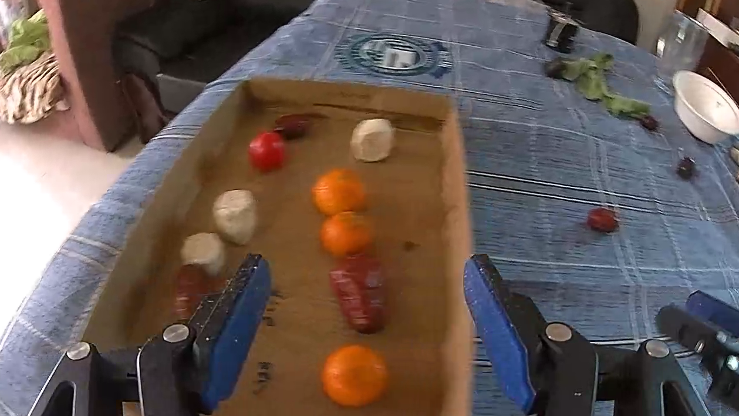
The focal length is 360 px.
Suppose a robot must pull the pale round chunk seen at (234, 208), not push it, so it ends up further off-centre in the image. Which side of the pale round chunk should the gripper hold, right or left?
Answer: left
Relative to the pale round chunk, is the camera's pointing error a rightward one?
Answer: yes
